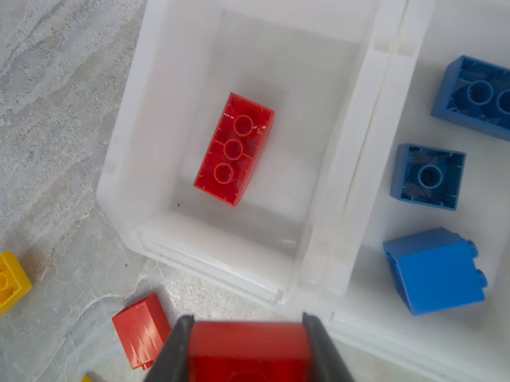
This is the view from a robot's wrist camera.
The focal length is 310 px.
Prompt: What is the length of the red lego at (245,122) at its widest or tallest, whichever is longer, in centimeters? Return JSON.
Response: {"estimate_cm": 6.4}

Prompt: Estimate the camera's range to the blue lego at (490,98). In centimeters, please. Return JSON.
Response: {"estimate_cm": 17.6}

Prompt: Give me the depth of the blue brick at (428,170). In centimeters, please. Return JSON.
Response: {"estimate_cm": 18.6}

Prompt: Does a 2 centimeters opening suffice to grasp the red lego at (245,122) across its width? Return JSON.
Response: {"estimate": false}

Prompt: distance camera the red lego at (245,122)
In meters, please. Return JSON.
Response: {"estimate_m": 0.206}

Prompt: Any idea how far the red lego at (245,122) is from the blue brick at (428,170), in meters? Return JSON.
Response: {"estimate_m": 0.115}

